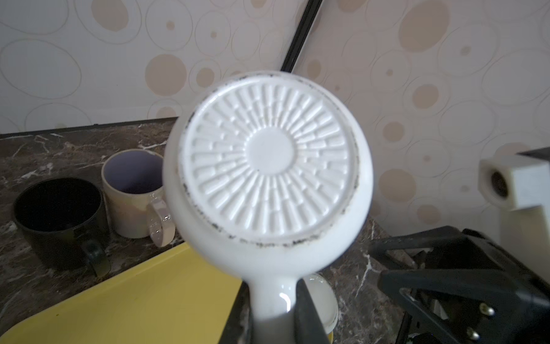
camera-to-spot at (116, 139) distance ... 46 centimetres
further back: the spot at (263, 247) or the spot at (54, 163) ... the spot at (54, 163)
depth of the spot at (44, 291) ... 26 centimetres
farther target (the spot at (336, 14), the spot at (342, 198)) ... the spot at (336, 14)
